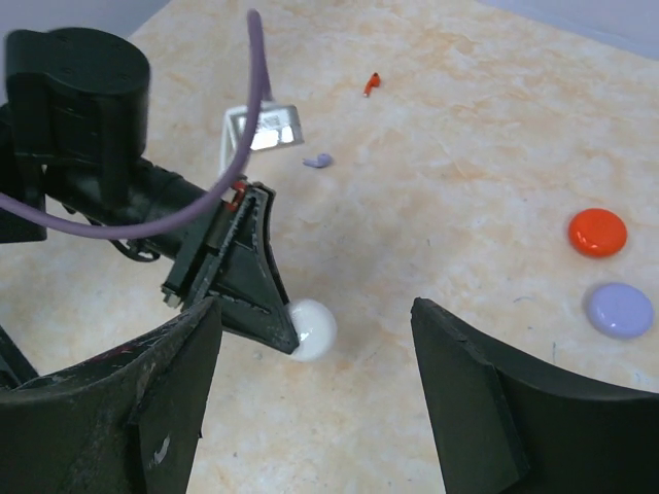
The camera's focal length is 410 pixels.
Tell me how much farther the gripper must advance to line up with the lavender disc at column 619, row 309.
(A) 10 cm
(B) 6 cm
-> (A) 10 cm
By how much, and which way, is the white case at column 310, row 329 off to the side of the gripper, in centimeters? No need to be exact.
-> 1 cm left.
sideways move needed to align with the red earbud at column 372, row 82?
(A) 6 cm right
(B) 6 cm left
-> (A) 6 cm right
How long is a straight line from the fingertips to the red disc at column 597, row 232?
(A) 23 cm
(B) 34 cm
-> (B) 34 cm
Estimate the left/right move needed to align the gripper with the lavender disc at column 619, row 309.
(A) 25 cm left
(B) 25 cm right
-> (B) 25 cm right
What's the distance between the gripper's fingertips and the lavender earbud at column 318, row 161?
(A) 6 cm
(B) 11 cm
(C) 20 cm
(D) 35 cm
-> (D) 35 cm
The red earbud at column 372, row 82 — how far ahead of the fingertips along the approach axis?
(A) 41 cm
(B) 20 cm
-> (A) 41 cm
